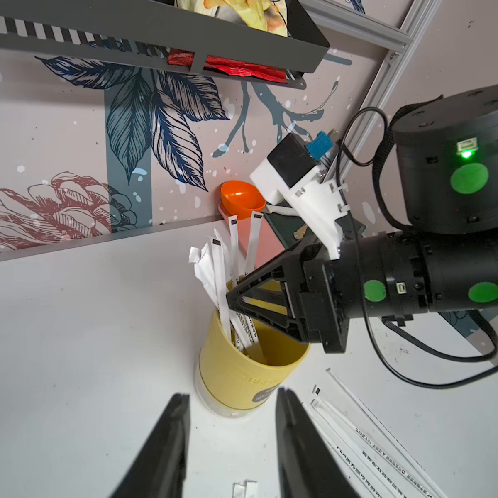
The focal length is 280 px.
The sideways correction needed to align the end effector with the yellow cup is 0.007 m right.
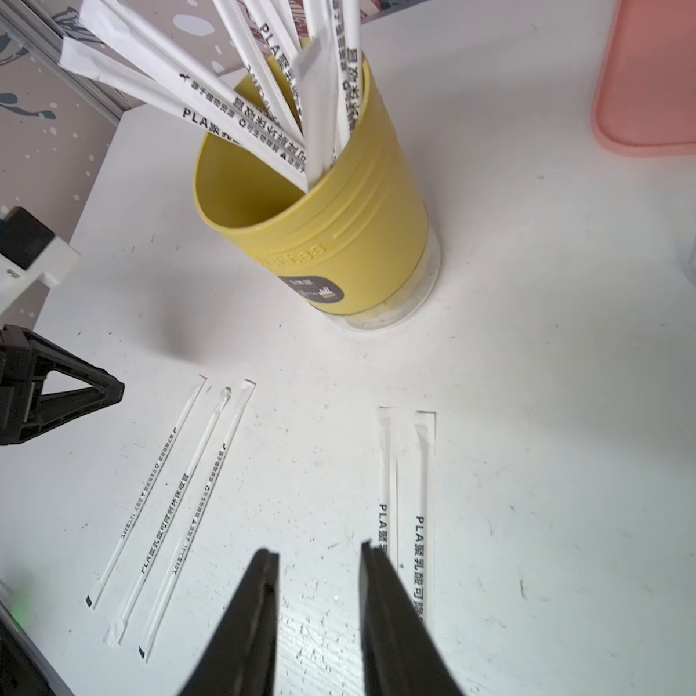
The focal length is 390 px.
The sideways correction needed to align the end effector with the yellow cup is 0.017 m right.
